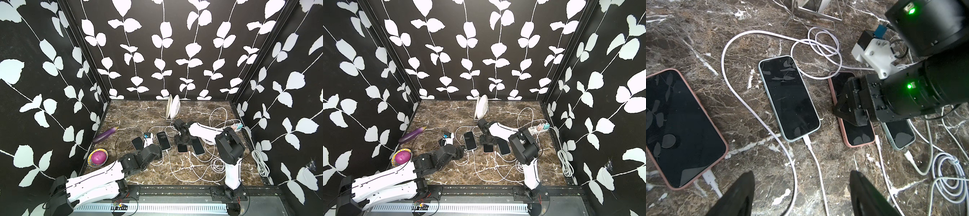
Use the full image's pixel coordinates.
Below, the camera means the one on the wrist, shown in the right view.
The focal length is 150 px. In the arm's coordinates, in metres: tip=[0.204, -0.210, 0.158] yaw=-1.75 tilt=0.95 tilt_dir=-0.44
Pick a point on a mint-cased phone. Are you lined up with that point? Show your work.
Mint-cased phone: pixel (788, 97)
Where the gripper would land, going straight down: (768, 172)
Gap right in the picture ≈ 0.024 m
Gap up in the picture ≈ 0.114 m
Picture right, in the arm's axes = (cos(yaw), sin(yaw)) = (cos(-1.75), sin(-1.75)) = (-0.178, -0.984)
Picture up, in the arm's axes = (-sin(yaw), cos(yaw)) = (0.984, -0.178)
Move = gap right × picture right + gap up × picture up = 0.024 × (-0.178, -0.984) + 0.114 × (0.984, -0.178) = (0.108, -0.044) m
Target = tip + move = (0.204, -0.210) + (0.108, -0.044) = (0.312, -0.254) m
Distance to move = √(0.108² + (-0.044)²) = 0.117 m
Lined up (within 0.02 m)? 0.117 ≥ 0.02, so no
